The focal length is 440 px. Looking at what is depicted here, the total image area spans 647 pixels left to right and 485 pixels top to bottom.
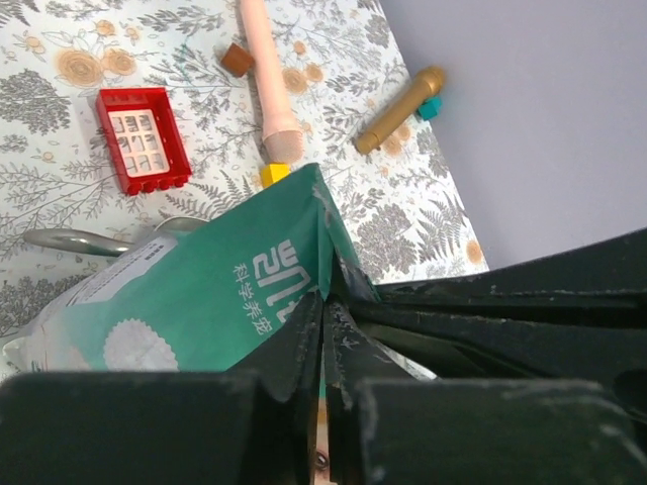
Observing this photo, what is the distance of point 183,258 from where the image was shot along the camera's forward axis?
171mm

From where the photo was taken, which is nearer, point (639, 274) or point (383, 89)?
point (639, 274)

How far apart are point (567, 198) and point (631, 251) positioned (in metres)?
0.667

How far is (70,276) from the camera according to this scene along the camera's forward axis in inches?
15.72

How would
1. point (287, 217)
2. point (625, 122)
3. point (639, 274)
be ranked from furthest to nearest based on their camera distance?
point (625, 122) > point (287, 217) > point (639, 274)

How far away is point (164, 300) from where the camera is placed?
0.582 feet

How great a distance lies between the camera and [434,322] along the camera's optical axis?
0.110 meters

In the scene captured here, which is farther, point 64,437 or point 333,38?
point 333,38

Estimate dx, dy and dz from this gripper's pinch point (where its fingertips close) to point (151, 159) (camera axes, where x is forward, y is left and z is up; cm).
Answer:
(31.2, 18.1, 10.8)

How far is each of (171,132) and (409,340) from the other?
41.5 centimetres

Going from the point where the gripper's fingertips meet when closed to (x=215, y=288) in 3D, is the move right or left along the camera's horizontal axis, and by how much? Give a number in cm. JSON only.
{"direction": "left", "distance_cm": 4.0}

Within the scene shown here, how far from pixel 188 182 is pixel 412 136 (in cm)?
39.2

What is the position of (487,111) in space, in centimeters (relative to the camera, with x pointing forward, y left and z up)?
(70.8, -26.9, 21.4)

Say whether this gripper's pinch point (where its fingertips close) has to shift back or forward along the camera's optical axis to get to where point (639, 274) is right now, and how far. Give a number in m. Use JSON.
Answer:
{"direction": "back", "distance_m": 0.066}

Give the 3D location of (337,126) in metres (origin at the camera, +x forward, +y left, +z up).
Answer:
(0.625, -0.020, 0.166)

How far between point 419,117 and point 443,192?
13.3 centimetres

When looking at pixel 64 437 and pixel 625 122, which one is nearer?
pixel 64 437

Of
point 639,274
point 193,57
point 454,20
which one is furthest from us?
point 454,20

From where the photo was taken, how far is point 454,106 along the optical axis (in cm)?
74.7

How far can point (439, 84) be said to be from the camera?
71.8 cm

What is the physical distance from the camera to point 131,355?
189mm

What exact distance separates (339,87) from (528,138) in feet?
1.011

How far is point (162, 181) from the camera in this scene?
0.446m

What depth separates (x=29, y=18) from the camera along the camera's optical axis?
1.385 feet

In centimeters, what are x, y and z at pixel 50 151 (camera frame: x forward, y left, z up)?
(41.0, 25.8, 8.6)

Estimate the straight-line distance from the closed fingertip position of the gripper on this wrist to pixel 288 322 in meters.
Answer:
0.038

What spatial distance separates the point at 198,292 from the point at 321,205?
6.3cm
